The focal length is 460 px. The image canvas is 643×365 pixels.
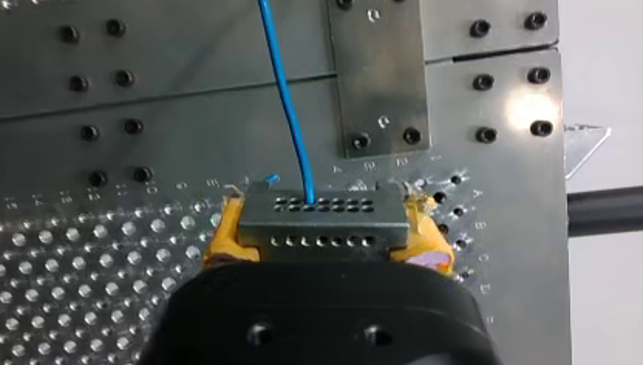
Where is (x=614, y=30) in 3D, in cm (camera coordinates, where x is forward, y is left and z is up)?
(29.7, -18.6, 9.6)

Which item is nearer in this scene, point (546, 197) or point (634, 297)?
point (546, 197)

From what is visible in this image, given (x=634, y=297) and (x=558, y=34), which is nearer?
(x=558, y=34)

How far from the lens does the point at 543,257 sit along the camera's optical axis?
0.299 meters

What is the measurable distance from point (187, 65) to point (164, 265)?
0.131m

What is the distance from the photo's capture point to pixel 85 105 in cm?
30.3

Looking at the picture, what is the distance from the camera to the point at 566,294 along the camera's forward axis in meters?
0.300

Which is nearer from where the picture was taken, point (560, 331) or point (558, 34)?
point (558, 34)

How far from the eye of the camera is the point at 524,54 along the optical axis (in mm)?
281

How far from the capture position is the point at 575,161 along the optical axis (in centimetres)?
30.1

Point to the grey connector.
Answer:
[323, 220]

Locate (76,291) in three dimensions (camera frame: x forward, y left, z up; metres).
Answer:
(0.320, 0.168, -0.075)

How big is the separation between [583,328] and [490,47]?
207mm

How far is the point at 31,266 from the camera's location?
32.1 cm

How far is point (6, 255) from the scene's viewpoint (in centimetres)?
32.2

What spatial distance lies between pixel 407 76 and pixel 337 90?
0.043m

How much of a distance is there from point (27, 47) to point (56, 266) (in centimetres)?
14.6

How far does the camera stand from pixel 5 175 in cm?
31.5
